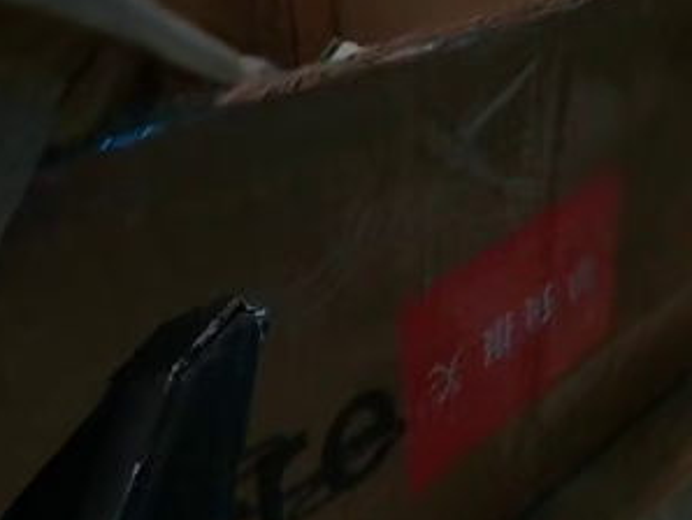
- Distance of the surface at (646, 386) from the lens?
- 34.8 cm
- Distance of the surface at (335, 75) from the lens?
- 17.6 cm
- Distance of the surface at (426, 59) from the lens?
- 19.1 cm
- Distance of the surface at (328, 309) from the lens?
- 20.3 cm
- Distance of the surface at (298, 170) from the lens?
- 18.0 cm
- Distance of the surface at (577, 119) from the lens?
- 24.1 cm
- Looking at this photo, what's the depth of the surface at (405, 149)?
- 19.9 cm
- Next, the distance between the surface at (426, 59) and the surface at (405, 149).
- 2.0 cm
